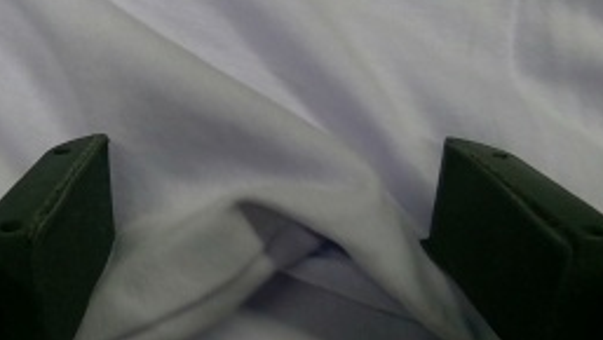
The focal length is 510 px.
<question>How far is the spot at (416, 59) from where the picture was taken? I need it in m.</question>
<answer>0.123 metres.</answer>
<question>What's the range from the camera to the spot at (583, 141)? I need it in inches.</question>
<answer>4.7 inches.</answer>
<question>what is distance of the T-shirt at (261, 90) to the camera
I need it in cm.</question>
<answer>11.1 centimetres.</answer>
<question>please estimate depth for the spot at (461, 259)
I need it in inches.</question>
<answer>3.6 inches.</answer>
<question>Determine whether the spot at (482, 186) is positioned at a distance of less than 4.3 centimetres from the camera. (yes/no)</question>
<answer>No.</answer>
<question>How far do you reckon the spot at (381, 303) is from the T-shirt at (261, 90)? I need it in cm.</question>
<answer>4.9 centimetres.</answer>
